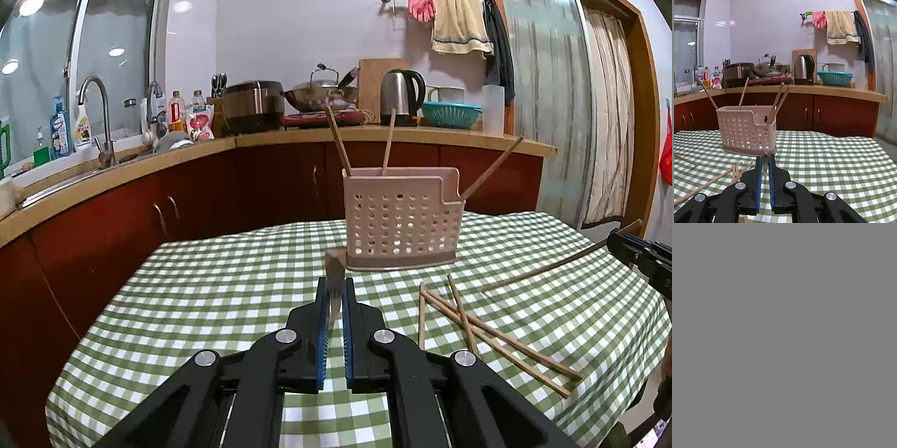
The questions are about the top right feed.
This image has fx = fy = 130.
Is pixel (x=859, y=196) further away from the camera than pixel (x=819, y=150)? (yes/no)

no

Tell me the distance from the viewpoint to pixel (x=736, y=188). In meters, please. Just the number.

0.06

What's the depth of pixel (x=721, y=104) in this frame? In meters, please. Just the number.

0.99

